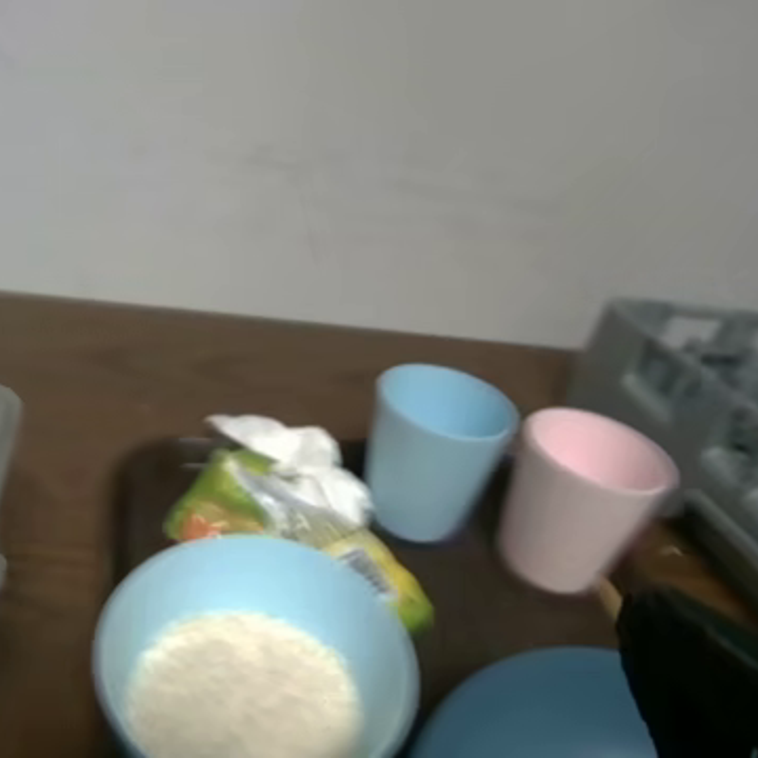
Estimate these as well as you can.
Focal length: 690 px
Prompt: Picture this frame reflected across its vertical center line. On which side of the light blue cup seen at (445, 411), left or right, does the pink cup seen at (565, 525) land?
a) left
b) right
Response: a)

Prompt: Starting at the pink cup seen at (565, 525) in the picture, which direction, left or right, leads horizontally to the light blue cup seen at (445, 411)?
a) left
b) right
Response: a)

